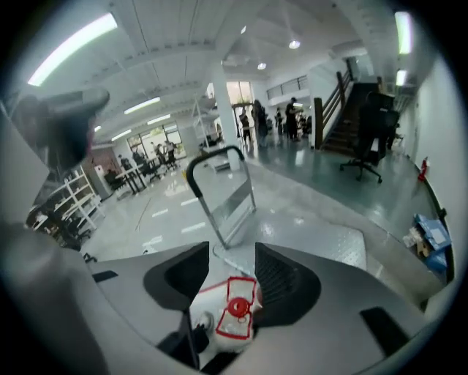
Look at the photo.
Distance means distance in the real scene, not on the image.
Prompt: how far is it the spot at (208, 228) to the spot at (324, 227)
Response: Around 1.15 m

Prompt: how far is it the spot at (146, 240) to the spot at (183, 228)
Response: Around 0.58 m

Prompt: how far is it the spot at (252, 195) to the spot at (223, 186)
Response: Around 1.20 m

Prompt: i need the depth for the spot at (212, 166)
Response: Around 2.85 m

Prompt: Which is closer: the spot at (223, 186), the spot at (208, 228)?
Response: The spot at (208, 228)

